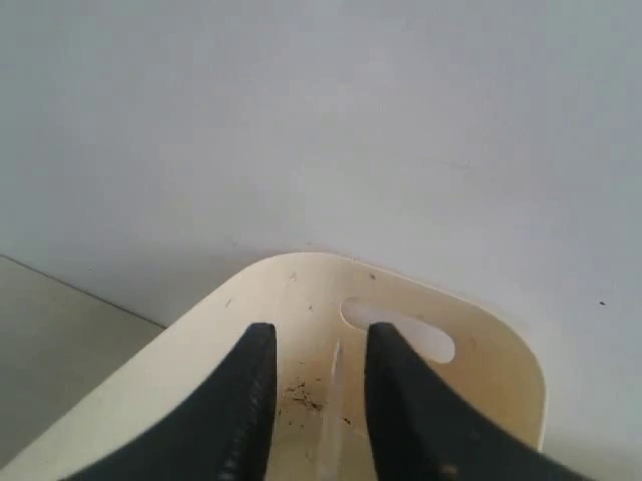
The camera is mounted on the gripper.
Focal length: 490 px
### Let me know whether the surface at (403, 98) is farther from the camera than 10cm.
yep

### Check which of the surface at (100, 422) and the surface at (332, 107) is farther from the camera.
surface at (332, 107)

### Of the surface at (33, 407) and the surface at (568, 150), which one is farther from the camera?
surface at (33, 407)

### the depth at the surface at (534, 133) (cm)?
22.6

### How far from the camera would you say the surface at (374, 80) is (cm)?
25.0

